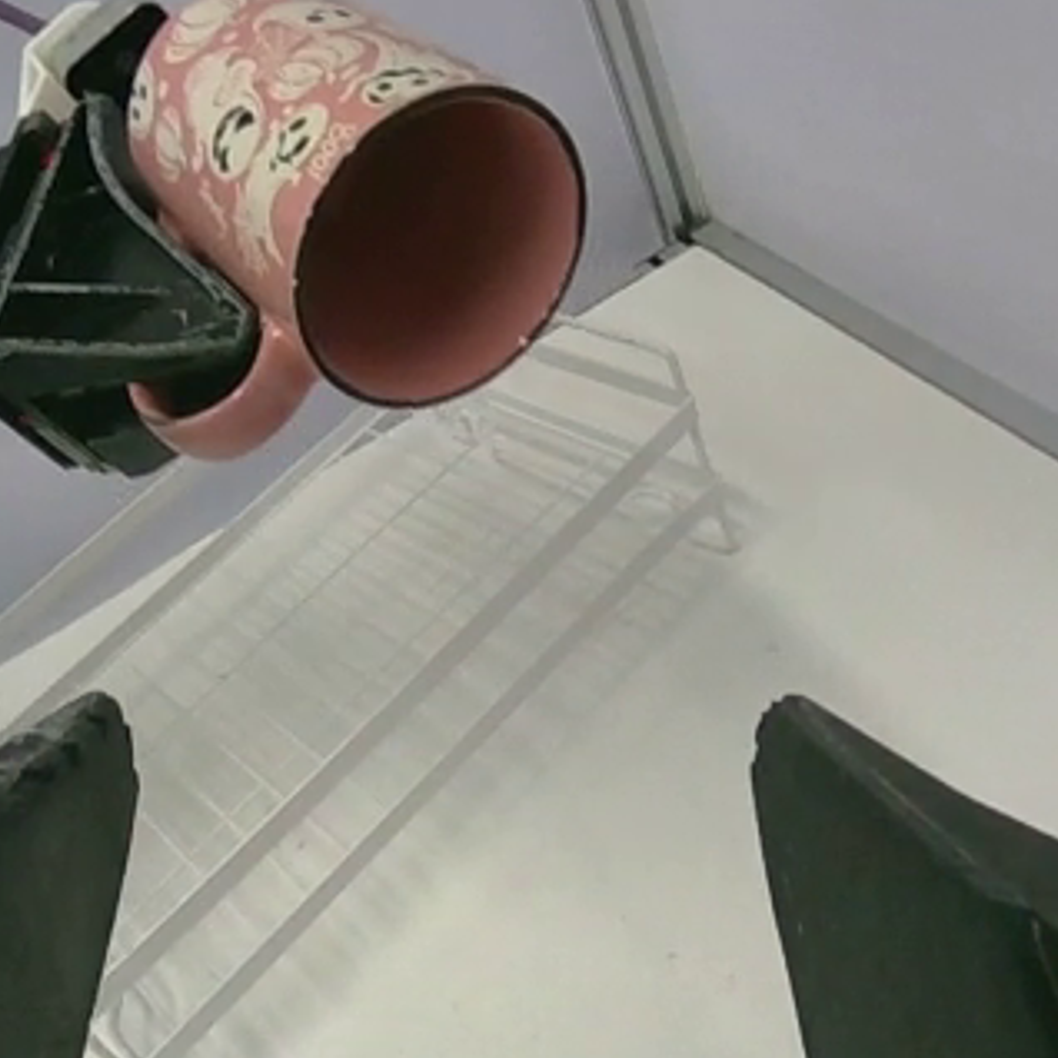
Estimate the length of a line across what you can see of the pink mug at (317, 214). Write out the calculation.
Physical size: about 11.6 cm
Opposite edges: (165, 217), (584, 211)
Size in the image = sqrt((584 - 165)^2 + (217 - 211)^2) = 419 px
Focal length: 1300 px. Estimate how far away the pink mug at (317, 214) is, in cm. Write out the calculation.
Distance from the camera = focal length * physical size / size in the image = 1300 * 11.6 / 419 = 36.0 cm
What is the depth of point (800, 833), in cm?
13.1
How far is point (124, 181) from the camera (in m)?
0.37
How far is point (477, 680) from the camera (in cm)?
69.8
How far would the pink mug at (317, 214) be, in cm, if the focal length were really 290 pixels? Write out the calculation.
Distance from the camera = focal length * physical size / size in the image = 290 * 11.6 / 419 = 8.0 cm
